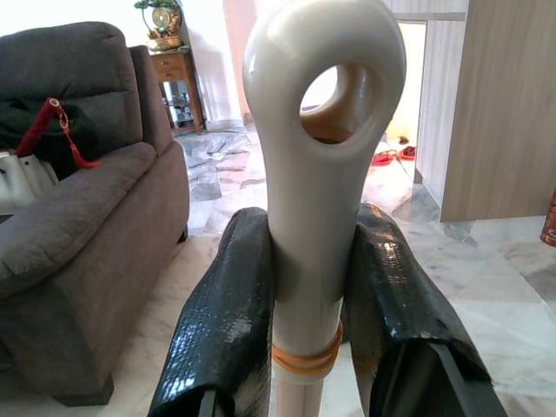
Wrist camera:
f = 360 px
Question: camera distance: the surface at (50, 132) less than the surface at (292, 246)?
A. Yes B. No
Answer: B. No

Question: Any idea how far the surface at (50, 132) is from the surface at (329, 286)?
A. 24.4 centimetres B. 52.6 centimetres C. 113.4 centimetres
Answer: C. 113.4 centimetres

Question: Along the viewing direction, how far away is the surface at (79, 391)?
A. 41.9 centimetres B. 92.0 centimetres C. 201.6 centimetres
Answer: B. 92.0 centimetres

Question: Give the depth of the surface at (64, 306) relative to the camera.
A. 83.4 centimetres B. 50.4 centimetres
Answer: A. 83.4 centimetres

Question: which one closer to camera, the surface at (78, 192) or the surface at (329, 286)?
A. the surface at (78, 192) B. the surface at (329, 286)
Answer: B. the surface at (329, 286)

Question: How far away does the surface at (375, 254) sit from the point where this was shot?
A. 22.4 centimetres B. 7.6 centimetres C. 10.9 centimetres D. 15.6 centimetres
Answer: B. 7.6 centimetres

Question: Roughly how far is the surface at (292, 246) from the surface at (78, 192) in the actual scene?
A. 67.0 centimetres B. 97.7 centimetres
Answer: B. 97.7 centimetres

